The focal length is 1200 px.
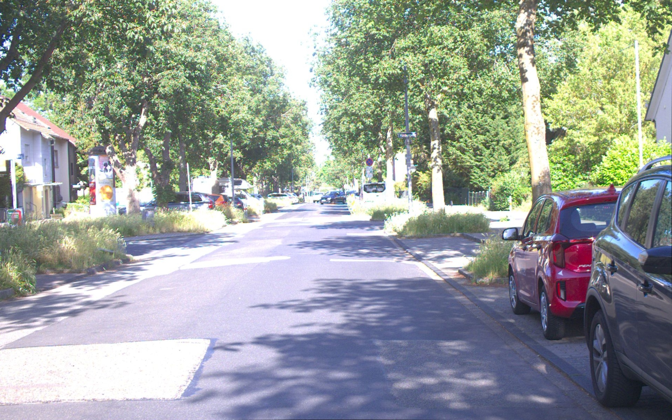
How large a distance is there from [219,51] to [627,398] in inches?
1732

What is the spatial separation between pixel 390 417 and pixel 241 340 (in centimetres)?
427

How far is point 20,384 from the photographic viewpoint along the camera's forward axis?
9895mm

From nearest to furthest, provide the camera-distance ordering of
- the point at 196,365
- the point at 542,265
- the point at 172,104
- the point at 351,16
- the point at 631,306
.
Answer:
the point at 631,306
the point at 196,365
the point at 542,265
the point at 351,16
the point at 172,104

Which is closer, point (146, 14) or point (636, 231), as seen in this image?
point (636, 231)

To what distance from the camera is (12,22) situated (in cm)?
2644

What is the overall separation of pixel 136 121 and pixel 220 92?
719 cm

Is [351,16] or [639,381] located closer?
[639,381]

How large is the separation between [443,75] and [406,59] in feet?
10.9

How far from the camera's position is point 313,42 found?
38520 millimetres

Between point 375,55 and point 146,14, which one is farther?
point 375,55

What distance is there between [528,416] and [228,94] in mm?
50869

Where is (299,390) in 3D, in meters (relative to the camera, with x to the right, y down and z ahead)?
(-0.26, 1.41, 9.26)

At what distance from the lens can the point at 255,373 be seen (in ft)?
33.0

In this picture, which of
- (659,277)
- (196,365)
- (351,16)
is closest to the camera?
(659,277)

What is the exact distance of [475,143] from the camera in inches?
2976

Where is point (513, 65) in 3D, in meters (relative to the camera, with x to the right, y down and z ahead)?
(5.54, -4.29, 36.88)

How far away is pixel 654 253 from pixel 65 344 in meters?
7.04

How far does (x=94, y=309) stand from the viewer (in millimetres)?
16407

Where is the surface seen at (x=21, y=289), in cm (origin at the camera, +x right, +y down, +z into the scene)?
(-512, 136, 1967)

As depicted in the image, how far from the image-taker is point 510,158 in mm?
74946

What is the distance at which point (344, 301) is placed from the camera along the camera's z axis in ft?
54.2

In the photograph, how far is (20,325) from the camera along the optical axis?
1470 cm
